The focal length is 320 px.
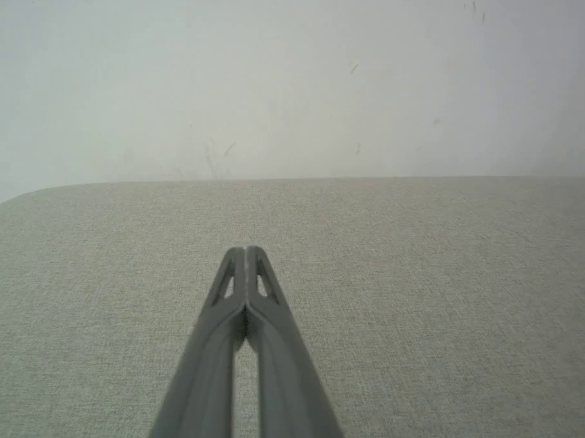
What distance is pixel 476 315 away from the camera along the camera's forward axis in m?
0.230

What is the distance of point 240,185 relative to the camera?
1.394 feet

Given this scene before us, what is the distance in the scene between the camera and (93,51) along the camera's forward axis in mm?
458

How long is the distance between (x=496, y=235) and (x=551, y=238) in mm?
52

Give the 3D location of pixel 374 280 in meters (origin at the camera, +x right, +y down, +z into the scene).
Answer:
(0.064, 0.049, 0.254)

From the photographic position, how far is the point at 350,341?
8.13 inches

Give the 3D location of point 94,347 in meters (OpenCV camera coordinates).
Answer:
(-0.129, 0.084, 0.190)

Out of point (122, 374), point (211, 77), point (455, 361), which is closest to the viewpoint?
point (122, 374)

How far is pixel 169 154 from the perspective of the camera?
21.98 inches

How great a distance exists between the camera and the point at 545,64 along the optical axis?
1.743ft

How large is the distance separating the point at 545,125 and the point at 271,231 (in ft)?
1.847

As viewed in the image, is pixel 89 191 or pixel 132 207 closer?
pixel 132 207

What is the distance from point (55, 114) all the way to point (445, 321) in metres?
0.631

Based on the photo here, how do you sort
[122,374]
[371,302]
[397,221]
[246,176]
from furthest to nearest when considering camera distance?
[246,176], [397,221], [371,302], [122,374]

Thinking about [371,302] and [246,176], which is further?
[246,176]

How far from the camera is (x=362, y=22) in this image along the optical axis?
1.560 feet

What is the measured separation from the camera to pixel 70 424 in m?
0.152

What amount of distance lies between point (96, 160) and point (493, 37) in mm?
682

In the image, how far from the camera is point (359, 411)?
172 mm

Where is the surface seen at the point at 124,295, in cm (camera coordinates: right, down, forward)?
(-12.9, 5.9, 22.9)

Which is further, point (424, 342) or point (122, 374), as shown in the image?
point (424, 342)

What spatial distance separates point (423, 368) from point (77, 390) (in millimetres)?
208

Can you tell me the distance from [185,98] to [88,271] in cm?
35.4
